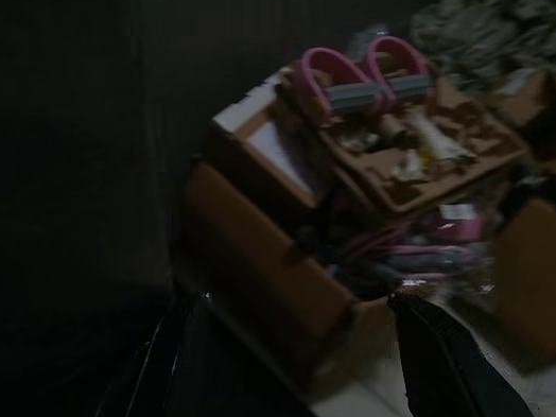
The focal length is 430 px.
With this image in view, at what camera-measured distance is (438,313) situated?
0.099m

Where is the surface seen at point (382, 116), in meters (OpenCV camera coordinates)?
(0.108, -0.095, 0.450)

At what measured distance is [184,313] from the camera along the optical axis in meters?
0.093

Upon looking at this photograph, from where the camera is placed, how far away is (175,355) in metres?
0.080

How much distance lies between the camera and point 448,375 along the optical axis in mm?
79

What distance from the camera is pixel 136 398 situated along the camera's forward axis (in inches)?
2.81

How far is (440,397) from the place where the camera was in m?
0.081

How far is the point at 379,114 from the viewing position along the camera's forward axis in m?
0.452

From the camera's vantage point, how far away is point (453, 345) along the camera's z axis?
0.084 metres

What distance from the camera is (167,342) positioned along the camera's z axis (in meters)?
0.084

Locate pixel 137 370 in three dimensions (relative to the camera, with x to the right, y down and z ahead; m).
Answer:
(-0.026, 0.030, 0.077)
